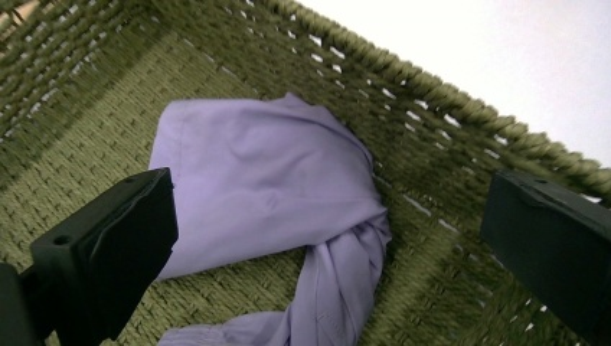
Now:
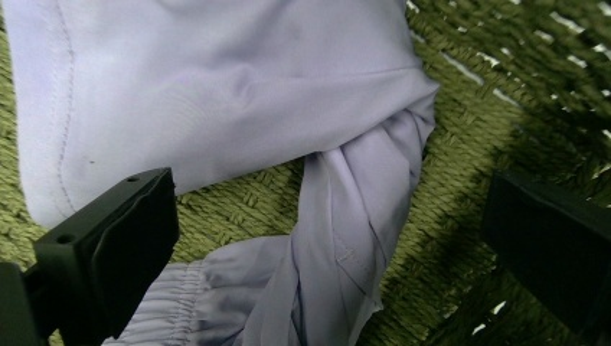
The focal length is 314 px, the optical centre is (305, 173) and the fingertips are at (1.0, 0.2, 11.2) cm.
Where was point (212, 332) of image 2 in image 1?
out of view
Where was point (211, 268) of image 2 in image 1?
[228, 329]
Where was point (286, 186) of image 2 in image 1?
[291, 275]
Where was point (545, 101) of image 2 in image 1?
[472, 228]
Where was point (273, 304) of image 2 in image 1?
out of view
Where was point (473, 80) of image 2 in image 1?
[424, 212]
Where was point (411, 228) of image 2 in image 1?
[383, 318]
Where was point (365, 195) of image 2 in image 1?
[339, 275]
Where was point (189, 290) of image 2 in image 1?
[209, 342]
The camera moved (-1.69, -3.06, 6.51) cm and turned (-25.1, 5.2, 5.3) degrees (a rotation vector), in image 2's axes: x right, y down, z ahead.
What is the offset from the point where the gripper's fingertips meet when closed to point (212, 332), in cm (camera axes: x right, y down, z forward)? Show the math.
In image 1: out of view, so can't triangulate
Estimated depth ≈ 12.8 cm
Right of the camera = (x - centre x) · depth / focal length = (212 - 305) · 12.8 / 314 = -3.8 cm
Down from the camera = (y - centre y) · depth / focal length = (332 - 173) · 12.8 / 314 = 6.5 cm
Offset = (right, down, depth) - fingertips = (-3.8, 6.5, 12.8) - (1.0, 0.2, 11.2) = (-4.8, 6.3, 1.6) cm
Would closing now pinch that exact spot? no
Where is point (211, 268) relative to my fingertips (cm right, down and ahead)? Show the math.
In image 1: (228, 329)
Lens distortion: small
Without the rotation = (228, 329) rotated by (25.1, -5.2, -5.3) degrees = (215, 189)
Shift in y = 189 - 268 = -79 px
Pixels from centre = 189 - 173 = 16 px
Depth = (focal length · move down - pixels from centre · move ahead) / shift = (314 · (-3.06) - 16 · 6.51) / (-79) = (-960.84 - 104.16) / (-79) = -1065 / (-79) = 13.5 cm
Right of the camera = (x - centre x) · depth / focal length = (211 - 305) · 13.5 / 314 = -4.0 cm
Down from the camera = (y - centre y) · depth / focal length = (268 - 173) · 13.5 / 314 = 4.1 cm
Offset = (right, down, depth) - fingertips = (-4.0, 4.1, 13.5) - (1.0, 0.2, 11.2) = (-5.0, 3.9, 2.3) cm
Would closing now pinch that exact spot? no
